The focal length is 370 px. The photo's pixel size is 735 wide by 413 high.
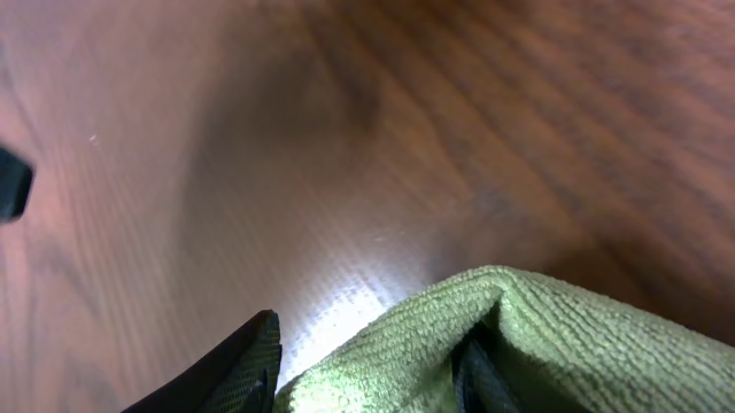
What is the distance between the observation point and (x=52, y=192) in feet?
0.838

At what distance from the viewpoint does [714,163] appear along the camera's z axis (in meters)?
0.102

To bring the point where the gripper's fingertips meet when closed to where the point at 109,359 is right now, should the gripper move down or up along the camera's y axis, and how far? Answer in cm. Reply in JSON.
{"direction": "down", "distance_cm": 4.7}

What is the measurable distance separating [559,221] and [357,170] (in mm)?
76

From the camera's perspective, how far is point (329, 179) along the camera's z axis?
0.157 meters

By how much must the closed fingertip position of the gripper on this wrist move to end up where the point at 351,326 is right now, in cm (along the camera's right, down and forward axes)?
(-0.4, 1.1, 4.4)

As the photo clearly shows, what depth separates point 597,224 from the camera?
0.365 feet

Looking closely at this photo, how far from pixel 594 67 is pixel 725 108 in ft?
0.118

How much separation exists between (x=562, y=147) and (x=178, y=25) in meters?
0.231

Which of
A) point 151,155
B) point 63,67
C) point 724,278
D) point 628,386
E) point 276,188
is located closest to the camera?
point 628,386

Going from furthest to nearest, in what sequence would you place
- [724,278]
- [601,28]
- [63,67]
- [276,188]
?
[63,67] → [276,188] → [601,28] → [724,278]

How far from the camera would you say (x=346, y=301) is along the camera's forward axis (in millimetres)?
142

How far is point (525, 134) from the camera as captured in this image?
0.413 feet

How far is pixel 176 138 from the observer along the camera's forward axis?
208 millimetres

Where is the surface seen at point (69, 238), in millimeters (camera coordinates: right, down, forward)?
(-187, 21, 234)

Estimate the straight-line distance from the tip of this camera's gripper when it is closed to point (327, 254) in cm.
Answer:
5.9

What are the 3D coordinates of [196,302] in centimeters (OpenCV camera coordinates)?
(-7.9, 4.6, 17.5)

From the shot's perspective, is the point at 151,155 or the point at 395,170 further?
the point at 151,155

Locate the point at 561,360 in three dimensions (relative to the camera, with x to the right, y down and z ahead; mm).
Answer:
(38, 30, 70)

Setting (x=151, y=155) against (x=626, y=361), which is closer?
(x=626, y=361)

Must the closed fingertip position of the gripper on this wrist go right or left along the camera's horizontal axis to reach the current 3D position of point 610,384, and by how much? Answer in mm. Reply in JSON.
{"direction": "right", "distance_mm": 45}

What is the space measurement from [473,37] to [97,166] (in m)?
0.237

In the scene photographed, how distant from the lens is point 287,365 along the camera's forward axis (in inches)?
5.79

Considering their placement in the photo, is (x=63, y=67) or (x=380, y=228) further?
(x=63, y=67)

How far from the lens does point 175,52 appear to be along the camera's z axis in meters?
0.226

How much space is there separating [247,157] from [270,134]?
0.053 feet

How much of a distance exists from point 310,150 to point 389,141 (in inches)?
1.48
